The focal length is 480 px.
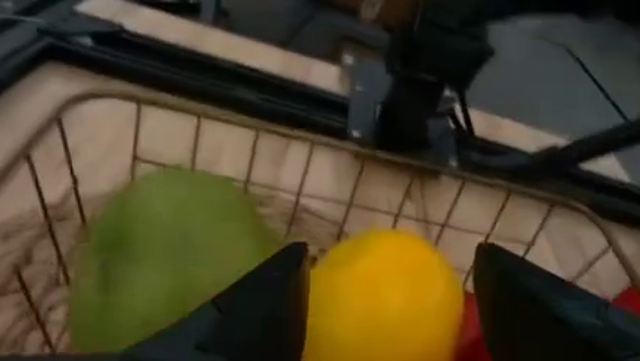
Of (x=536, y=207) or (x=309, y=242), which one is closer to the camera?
(x=309, y=242)

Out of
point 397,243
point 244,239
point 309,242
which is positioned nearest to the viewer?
point 244,239

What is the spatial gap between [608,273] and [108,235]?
1.530 feet

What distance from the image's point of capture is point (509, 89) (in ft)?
10.28

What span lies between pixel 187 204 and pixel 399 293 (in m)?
0.09

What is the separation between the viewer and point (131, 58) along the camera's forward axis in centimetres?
50.2

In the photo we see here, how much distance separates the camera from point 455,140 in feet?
1.73

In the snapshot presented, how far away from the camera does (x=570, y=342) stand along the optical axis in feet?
0.22

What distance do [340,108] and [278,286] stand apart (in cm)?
46.9

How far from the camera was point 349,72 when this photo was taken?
0.62 meters

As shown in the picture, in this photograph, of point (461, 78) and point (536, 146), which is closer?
point (461, 78)

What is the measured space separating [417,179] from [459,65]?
0.12m

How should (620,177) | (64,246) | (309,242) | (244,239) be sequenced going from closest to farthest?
(244,239) → (64,246) → (309,242) → (620,177)

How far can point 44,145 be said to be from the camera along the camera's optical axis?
389mm

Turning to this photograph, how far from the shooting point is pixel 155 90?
0.49 metres

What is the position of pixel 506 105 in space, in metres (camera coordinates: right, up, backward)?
(1.177, 0.473, -2.920)

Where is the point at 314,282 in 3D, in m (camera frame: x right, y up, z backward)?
(-0.002, -0.042, -0.195)

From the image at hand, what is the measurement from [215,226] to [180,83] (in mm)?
350

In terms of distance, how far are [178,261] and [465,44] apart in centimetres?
35.5

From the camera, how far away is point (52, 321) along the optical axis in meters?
0.27

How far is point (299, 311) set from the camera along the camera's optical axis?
0.09 metres

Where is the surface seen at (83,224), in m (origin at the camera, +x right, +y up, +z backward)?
(-0.157, -0.029, -0.327)

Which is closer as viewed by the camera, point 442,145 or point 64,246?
point 64,246
